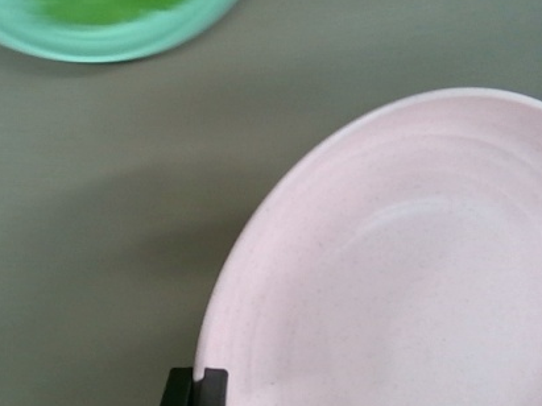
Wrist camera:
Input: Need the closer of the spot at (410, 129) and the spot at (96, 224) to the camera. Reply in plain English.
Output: That would be the spot at (410, 129).
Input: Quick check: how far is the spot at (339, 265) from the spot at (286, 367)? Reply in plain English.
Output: Somewhere around 4.0 centimeters.
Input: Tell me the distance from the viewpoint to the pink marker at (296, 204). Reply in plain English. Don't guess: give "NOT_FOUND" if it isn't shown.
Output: NOT_FOUND
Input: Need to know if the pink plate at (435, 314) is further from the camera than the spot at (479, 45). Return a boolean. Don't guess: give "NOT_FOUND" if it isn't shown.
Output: false
